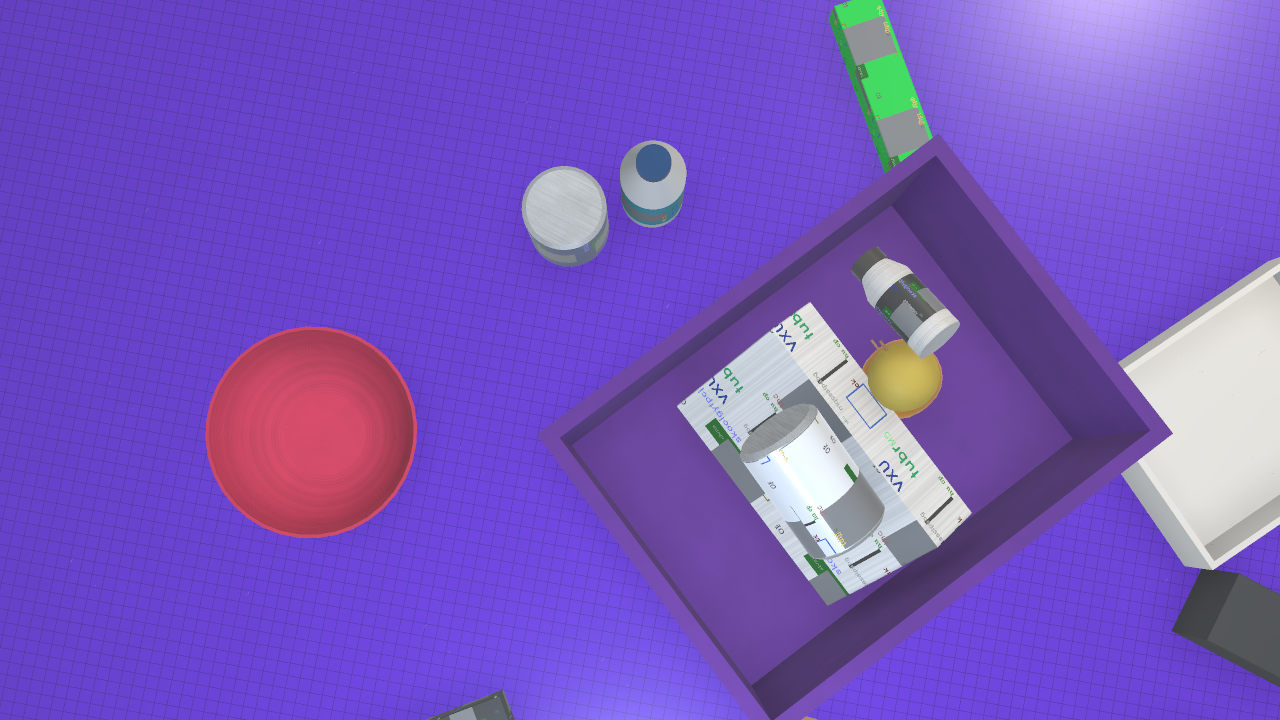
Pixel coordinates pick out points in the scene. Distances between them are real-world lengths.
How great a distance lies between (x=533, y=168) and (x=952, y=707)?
632 mm

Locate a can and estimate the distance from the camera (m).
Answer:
(812, 482), 1.216 m

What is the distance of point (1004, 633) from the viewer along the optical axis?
1.412 m

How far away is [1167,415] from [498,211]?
651 mm

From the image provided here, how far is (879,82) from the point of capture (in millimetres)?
1412

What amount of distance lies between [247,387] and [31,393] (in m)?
0.211

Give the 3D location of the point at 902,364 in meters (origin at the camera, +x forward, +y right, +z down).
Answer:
(1.257, 0.215, 0.004)

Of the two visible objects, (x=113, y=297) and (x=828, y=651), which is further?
(x=113, y=297)

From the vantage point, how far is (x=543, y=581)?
1415mm

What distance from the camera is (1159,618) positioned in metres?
1.413

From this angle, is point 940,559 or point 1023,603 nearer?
point 940,559

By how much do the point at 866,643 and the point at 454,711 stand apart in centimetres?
39.2

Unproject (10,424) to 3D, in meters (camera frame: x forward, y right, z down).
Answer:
(1.427, -0.585, 0.060)

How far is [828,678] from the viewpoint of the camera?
119.1 cm

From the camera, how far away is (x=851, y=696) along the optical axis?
4.616ft

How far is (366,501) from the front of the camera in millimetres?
1395

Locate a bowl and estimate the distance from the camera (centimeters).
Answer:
[311,432], 142.3 centimeters

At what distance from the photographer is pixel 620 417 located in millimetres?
1425

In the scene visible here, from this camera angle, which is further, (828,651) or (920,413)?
(920,413)
